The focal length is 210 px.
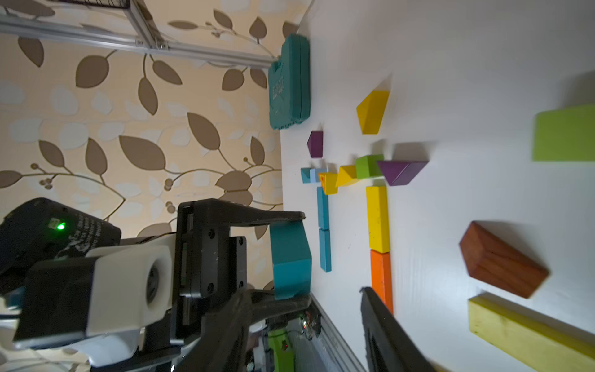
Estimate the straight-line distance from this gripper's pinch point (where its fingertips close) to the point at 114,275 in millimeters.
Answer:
93

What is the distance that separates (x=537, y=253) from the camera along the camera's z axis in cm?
16.1

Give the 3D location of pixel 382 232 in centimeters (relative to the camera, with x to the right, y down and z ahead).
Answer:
(11.5, 6.7, 29.8)

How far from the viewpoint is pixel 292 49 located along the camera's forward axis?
0.503 m

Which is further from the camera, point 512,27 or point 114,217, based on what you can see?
point 114,217

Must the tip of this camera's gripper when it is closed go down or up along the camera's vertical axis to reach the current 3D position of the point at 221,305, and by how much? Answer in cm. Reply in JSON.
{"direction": "down", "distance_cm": 5.1}

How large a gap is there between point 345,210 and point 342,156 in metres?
0.096

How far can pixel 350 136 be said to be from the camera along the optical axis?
0.366m

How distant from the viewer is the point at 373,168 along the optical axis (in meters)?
0.295

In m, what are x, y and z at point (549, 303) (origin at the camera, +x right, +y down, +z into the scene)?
(0.187, 0.086, 0.157)

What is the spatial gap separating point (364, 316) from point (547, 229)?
0.552 feet

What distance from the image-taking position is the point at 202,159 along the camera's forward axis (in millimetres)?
782

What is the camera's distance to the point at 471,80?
0.192m

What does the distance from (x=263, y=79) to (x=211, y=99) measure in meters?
0.217

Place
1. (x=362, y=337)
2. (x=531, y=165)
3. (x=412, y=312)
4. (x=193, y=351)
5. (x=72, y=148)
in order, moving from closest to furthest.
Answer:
(x=193, y=351) < (x=531, y=165) < (x=412, y=312) < (x=362, y=337) < (x=72, y=148)

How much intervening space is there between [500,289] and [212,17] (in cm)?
77.6

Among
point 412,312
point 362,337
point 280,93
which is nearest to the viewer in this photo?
point 412,312

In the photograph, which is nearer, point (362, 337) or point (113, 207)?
point (362, 337)

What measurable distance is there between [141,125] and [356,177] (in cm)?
75.9

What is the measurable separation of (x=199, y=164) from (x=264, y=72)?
42.8cm

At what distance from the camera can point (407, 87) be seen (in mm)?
255

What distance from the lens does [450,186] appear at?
0.712ft

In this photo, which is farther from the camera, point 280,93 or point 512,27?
point 280,93

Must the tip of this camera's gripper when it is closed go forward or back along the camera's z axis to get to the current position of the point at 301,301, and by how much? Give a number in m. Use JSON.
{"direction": "forward", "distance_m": 0.076}

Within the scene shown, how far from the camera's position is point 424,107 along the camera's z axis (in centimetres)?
23.7

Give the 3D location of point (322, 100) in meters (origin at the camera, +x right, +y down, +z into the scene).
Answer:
(0.045, -0.163, 0.447)

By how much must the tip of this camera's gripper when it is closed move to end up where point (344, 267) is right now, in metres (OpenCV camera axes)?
(0.084, 0.106, 0.319)
